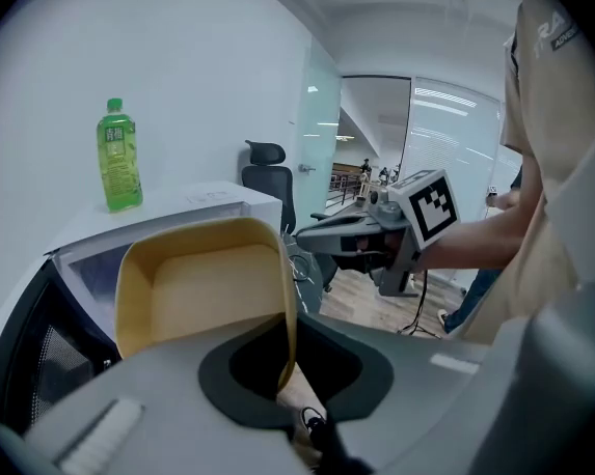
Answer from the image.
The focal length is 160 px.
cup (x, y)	Not in view
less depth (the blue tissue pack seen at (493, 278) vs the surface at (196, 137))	Not in view
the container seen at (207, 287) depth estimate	5.5 inches
